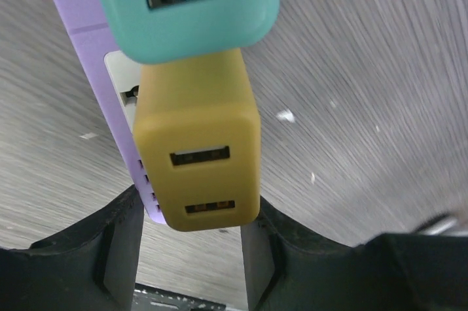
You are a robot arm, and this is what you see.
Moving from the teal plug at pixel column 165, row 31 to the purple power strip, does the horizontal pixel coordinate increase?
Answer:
no
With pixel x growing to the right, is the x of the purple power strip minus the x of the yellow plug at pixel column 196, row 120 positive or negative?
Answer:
negative
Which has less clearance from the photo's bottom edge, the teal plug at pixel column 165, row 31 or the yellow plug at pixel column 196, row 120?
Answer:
the yellow plug
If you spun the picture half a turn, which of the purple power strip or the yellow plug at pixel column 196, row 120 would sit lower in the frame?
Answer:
the purple power strip
